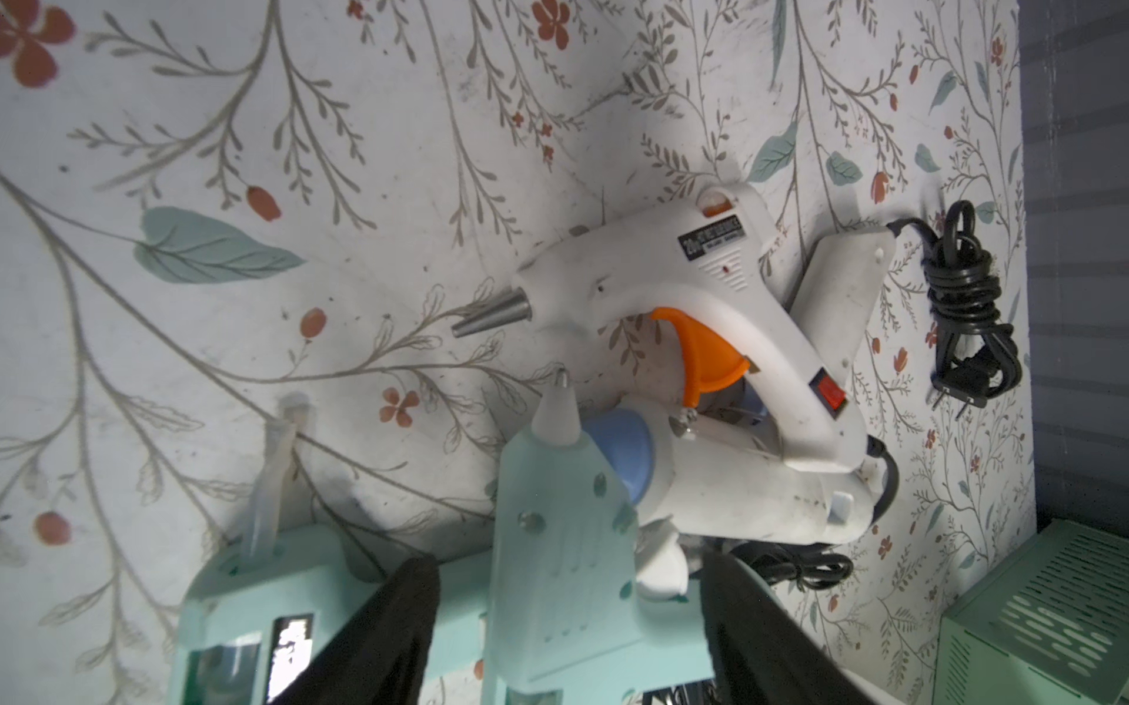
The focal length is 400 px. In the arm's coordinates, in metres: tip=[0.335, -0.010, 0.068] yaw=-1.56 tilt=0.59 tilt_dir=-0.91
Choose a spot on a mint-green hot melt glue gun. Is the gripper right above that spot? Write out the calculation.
Mint-green hot melt glue gun: pixel (562, 550)
Where the gripper would land: (563, 574)
Gap right in the picture ≈ -0.001 m
Gap up in the picture ≈ 0.007 m
Picture right, in the arm's axes = (cos(yaw), sin(yaw)) = (cos(-1.56), sin(-1.56)) = (0.011, -1.000)
Picture up, in the arm's axes = (-sin(yaw), cos(yaw)) = (1.000, 0.011)
Move = gap right * picture right + gap up * picture up = -0.001 * (0.011, -1.000) + 0.007 * (1.000, 0.011) = (0.007, 0.001) m
Goal = tip + move = (0.335, -0.010) + (0.007, 0.001) = (0.342, -0.009) m
Length of the move = sqrt(0.007^2 + 0.001^2) = 0.007 m
Lined up (within 0.02 m)? 0.007 < 0.02, so yes
